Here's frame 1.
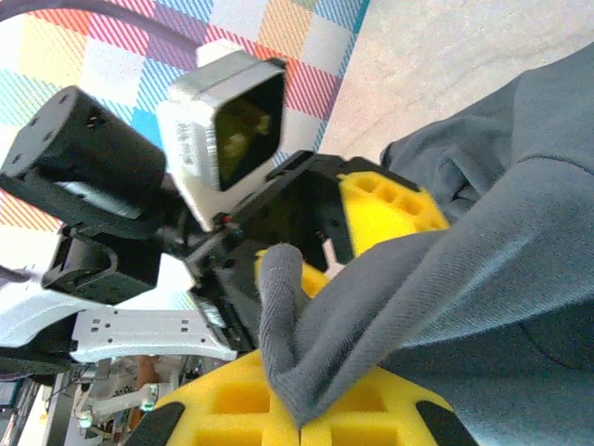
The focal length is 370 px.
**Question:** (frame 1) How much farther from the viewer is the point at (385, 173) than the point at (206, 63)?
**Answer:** About 4.8 cm.

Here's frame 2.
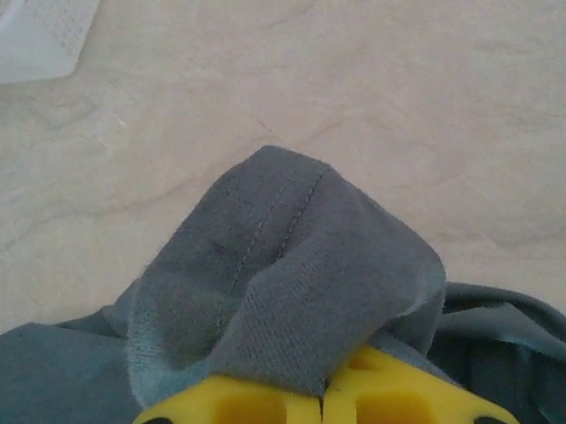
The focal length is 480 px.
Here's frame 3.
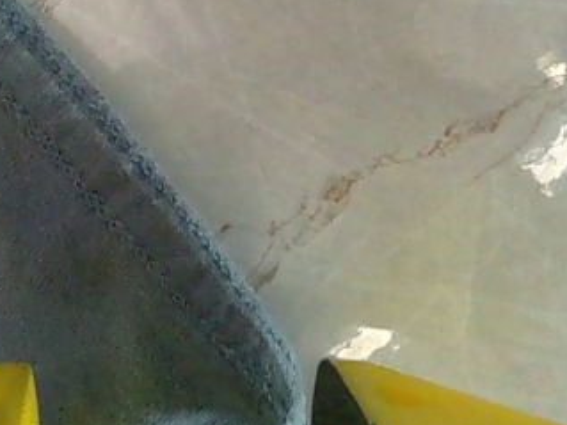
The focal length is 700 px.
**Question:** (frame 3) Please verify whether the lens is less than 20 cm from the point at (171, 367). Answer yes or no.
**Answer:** Yes.

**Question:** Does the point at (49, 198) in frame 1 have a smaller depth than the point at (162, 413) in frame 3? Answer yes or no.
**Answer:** No.

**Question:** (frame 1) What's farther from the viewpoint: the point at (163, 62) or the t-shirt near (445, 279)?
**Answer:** The point at (163, 62).

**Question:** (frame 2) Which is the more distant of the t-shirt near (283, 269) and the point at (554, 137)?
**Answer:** The point at (554, 137).

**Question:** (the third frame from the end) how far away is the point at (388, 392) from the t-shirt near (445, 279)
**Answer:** About 2.7 cm.

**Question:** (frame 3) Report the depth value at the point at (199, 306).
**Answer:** About 10.2 cm.

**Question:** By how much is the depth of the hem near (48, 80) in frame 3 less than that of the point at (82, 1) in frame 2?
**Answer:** 41.5 cm.

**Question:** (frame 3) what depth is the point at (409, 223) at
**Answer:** About 10.2 cm.

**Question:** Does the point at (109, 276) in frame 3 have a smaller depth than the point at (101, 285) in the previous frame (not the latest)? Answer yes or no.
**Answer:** Yes.

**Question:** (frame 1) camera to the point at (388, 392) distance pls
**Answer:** About 6.7 cm.

